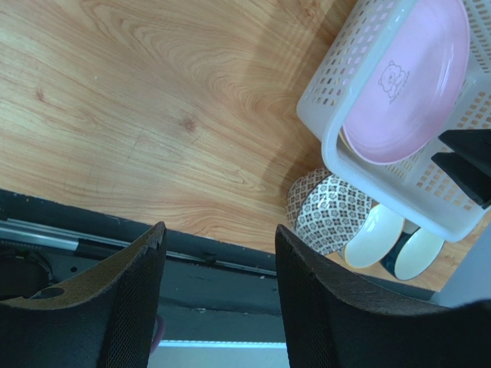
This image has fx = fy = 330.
1. To reach the pink plate located at (404, 102), which way would the patterned bowl located at (302, 187) need to slide across the image, right or left?
right
2. In this photo, which way must the pink plate located at (404, 102) travel vertically to reach the patterned bowl located at (302, 187): up or down?
down
